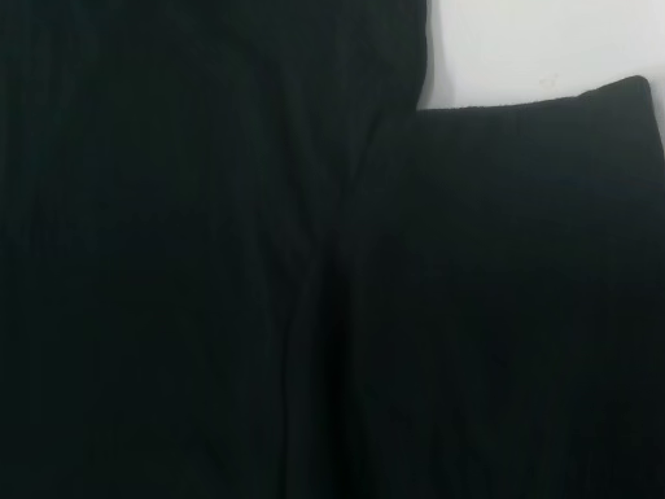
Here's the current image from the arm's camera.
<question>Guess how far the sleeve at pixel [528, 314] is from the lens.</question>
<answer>approx. 22.8 cm</answer>
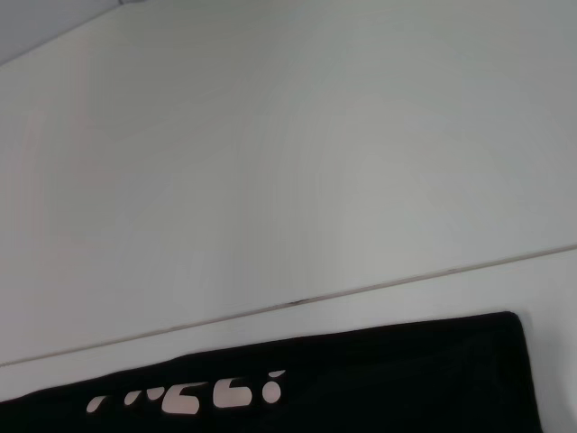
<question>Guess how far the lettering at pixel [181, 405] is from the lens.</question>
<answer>approx. 39.4 cm</answer>
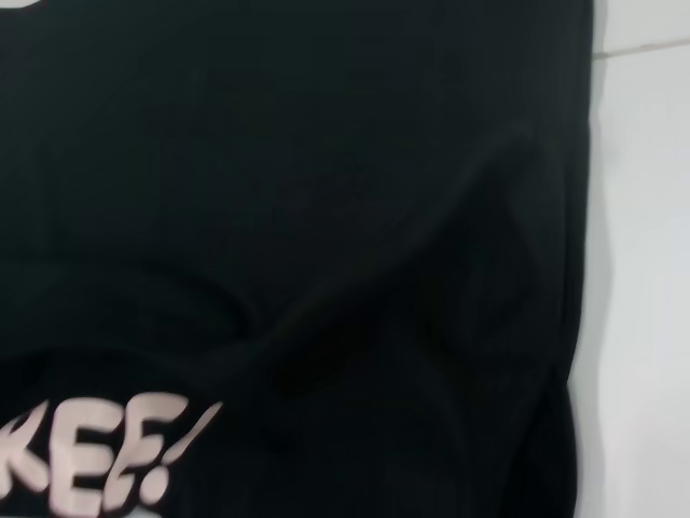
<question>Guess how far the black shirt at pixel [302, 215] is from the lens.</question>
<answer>approx. 33.9 cm</answer>
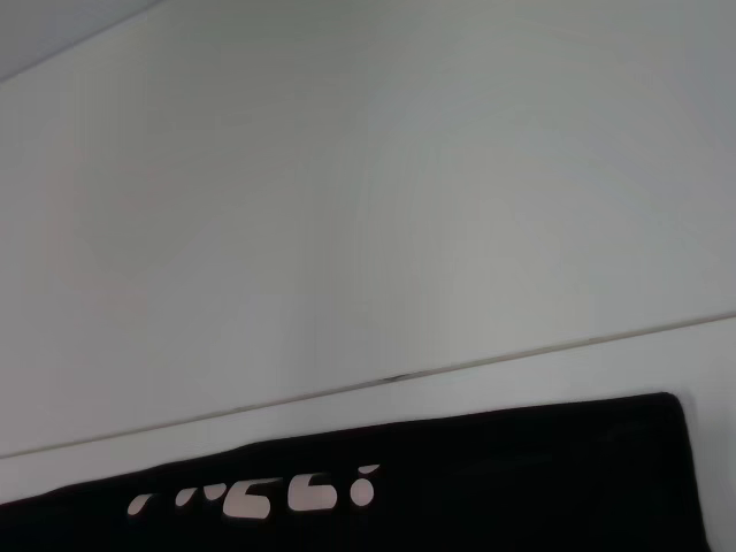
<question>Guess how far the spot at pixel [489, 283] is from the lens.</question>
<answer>approx. 41.5 cm</answer>
